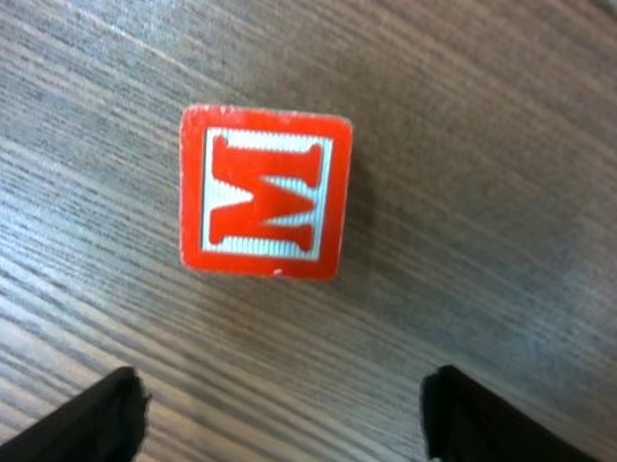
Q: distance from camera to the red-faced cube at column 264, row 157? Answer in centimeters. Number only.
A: 7.6
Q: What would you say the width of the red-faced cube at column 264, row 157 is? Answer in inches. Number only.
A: 1.2
